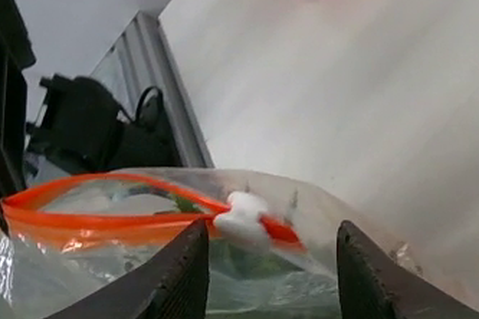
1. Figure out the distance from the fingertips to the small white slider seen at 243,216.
9 mm.
